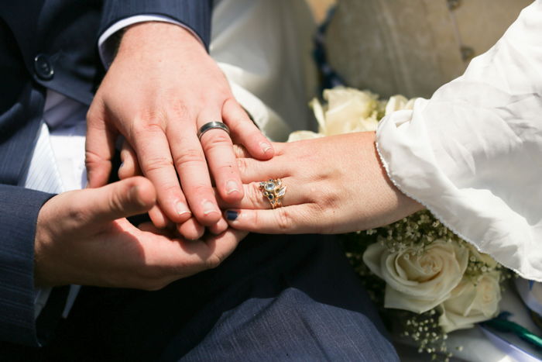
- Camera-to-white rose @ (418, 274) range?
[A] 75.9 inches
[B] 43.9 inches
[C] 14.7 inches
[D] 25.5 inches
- [D] 25.5 inches
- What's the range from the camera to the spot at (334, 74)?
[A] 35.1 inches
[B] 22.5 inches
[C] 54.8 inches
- [A] 35.1 inches
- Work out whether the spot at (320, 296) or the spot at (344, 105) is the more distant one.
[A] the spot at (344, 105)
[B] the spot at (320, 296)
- [A] the spot at (344, 105)
